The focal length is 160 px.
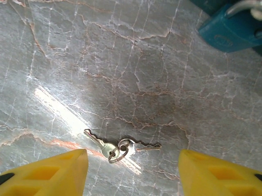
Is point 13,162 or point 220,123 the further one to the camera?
point 13,162

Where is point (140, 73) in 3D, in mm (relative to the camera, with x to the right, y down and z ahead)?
(5, -15, 105)

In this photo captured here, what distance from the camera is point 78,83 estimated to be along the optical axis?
0.360 ft

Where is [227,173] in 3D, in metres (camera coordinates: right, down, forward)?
(0.042, 0.035, 0.071)

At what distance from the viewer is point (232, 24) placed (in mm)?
71

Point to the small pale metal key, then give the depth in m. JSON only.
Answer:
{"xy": [107, 150], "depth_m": 0.117}

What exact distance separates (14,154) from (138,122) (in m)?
0.102

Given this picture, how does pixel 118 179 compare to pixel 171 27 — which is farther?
pixel 118 179

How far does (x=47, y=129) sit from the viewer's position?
4.66 inches

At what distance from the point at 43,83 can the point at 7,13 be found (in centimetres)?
5.1

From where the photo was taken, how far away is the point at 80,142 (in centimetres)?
11.8

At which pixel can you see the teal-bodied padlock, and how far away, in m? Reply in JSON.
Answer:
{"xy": [229, 33], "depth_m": 0.074}

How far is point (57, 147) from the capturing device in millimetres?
120

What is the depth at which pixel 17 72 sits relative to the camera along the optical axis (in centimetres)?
11.2

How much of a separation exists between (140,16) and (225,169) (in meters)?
0.094

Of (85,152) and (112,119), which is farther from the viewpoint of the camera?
(112,119)

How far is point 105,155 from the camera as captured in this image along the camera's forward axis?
4.63 inches

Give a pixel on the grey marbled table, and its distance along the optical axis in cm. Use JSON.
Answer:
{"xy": [123, 61], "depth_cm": 10.4}

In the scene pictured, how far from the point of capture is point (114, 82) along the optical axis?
10.7 centimetres
